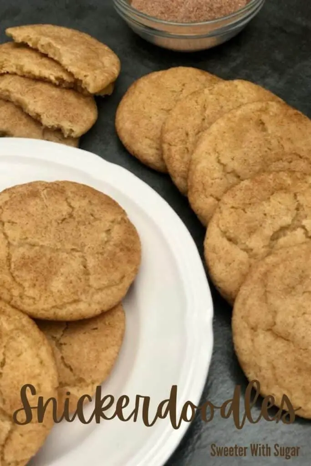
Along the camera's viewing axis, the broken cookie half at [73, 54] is 19.9 inches out.
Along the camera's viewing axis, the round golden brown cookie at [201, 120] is 18.9 inches out.
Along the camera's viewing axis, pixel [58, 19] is 23.4 inches out.
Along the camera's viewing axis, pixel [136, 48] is 22.6 inches out.
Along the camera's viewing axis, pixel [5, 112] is 19.9 inches out.
